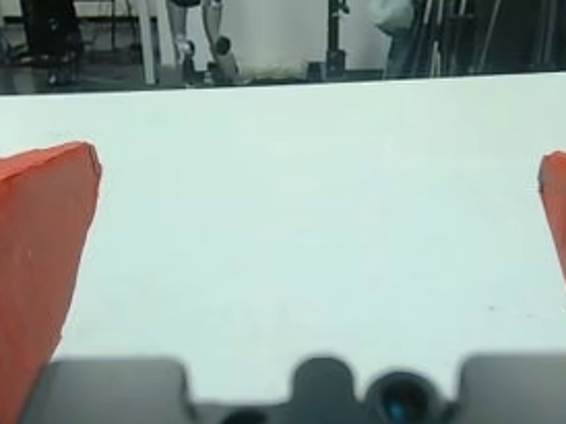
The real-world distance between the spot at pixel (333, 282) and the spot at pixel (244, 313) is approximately 5.3cm.
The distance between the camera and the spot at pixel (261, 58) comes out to 288.8cm.
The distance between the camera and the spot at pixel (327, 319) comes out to 29.5cm.
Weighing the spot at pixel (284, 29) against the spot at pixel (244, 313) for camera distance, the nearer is the spot at pixel (244, 313).
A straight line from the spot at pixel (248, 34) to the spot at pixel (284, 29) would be 16.2cm long.
